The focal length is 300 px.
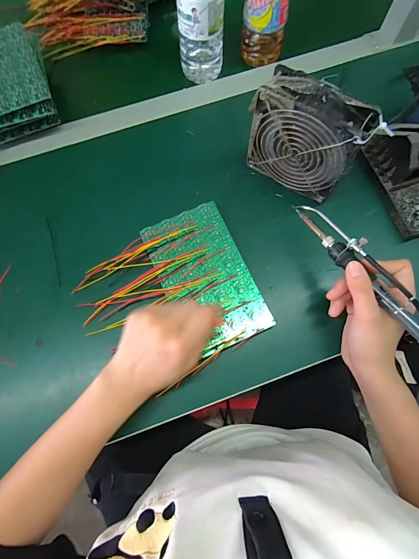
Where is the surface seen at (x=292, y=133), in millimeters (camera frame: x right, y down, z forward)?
(91, -160, 324)

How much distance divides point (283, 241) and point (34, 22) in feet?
1.837

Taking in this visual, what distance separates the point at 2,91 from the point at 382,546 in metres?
0.597

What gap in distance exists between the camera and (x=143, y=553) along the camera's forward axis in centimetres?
20.4

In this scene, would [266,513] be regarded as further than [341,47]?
No

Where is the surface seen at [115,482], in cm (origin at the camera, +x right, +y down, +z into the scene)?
(-14.5, 31.1, 45.4)

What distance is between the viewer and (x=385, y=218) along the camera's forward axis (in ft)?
1.279

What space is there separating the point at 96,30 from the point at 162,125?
21.1cm

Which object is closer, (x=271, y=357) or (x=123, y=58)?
(x=271, y=357)

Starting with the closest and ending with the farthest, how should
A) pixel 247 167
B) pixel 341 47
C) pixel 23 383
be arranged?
pixel 23 383 → pixel 247 167 → pixel 341 47

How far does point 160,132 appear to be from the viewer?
1.425 feet

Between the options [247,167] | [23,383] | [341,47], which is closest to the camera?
[23,383]

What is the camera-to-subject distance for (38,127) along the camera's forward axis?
1.396 feet

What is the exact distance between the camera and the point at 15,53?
1.364 feet

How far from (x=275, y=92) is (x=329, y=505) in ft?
1.172

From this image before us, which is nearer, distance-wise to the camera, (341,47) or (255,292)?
(255,292)

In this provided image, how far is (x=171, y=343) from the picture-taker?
0.255 meters

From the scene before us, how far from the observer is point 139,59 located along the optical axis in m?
0.510

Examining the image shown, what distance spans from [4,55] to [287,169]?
42.9 centimetres

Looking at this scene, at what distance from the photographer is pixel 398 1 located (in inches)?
17.29

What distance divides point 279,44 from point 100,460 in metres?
0.719

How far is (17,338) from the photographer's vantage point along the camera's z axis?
0.355m

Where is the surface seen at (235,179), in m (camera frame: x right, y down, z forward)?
(0.036, -0.139, 0.410)
